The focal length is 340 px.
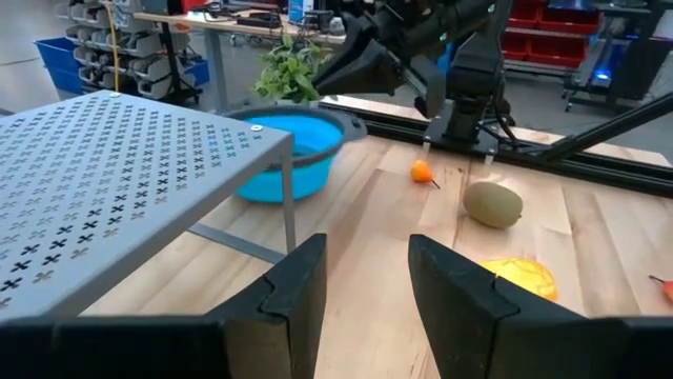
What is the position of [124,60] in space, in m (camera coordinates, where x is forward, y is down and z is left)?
(2.698, -1.061, 1.718)

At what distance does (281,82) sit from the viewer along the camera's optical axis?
1.885 ft

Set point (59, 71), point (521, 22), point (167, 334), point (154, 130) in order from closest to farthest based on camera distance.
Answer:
point (167, 334), point (154, 130), point (59, 71), point (521, 22)

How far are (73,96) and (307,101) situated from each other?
3646mm

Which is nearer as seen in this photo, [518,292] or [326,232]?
[518,292]

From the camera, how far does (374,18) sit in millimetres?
353

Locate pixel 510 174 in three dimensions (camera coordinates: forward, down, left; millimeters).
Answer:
(557, -31, -281)

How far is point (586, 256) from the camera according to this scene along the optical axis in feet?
1.316

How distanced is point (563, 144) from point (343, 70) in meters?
0.409

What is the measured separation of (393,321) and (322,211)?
0.601 ft

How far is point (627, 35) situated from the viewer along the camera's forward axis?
3145 mm

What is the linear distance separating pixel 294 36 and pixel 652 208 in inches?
72.32

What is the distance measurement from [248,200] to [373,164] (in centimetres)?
21.4

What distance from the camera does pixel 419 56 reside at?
0.319 metres

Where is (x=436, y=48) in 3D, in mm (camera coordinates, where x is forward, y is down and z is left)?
(353, -150, -102)

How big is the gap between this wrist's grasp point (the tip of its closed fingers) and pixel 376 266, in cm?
27.4

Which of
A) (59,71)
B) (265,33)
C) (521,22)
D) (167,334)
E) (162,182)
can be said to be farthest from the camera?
(521,22)

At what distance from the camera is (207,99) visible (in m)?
3.132

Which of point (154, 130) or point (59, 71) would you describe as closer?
point (154, 130)

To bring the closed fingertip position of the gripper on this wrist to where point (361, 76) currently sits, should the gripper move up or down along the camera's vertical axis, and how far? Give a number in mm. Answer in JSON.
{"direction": "up", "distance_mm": 138}

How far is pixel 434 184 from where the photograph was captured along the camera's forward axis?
1.705ft

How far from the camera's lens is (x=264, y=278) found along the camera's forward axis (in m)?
0.074

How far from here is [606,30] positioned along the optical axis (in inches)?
126.34

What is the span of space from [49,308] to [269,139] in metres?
0.174

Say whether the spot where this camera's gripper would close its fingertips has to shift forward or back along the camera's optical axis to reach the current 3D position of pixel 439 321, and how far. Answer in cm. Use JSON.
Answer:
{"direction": "back", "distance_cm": 2.6}

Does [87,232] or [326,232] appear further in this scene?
[326,232]

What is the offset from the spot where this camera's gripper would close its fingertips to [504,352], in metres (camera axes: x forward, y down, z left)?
(-0.053, 0.008, -0.018)
